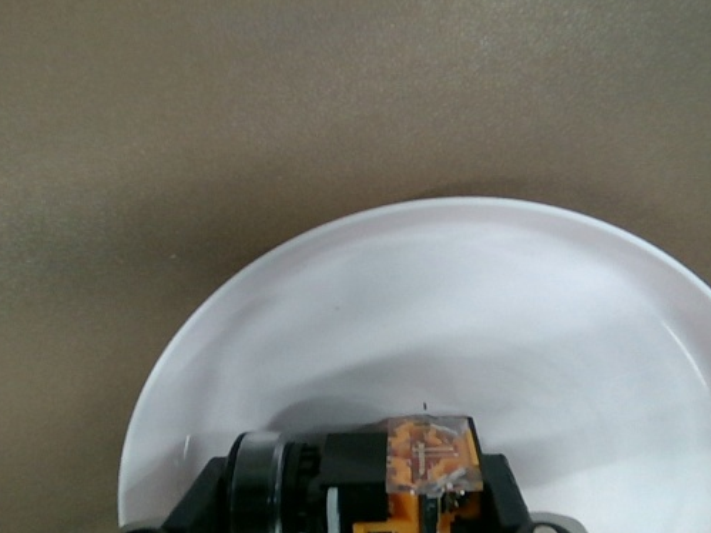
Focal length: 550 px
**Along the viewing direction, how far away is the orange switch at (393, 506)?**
5.2 in

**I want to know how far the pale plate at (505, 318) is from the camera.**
5.9 in

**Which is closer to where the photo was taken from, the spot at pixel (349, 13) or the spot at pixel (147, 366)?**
the spot at pixel (349, 13)

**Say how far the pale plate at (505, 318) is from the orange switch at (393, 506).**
2.3 in

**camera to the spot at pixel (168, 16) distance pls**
5.7 in

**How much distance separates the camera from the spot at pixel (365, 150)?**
5.8 in

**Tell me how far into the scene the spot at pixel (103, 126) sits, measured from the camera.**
6.0 in

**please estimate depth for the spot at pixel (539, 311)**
5.9 in

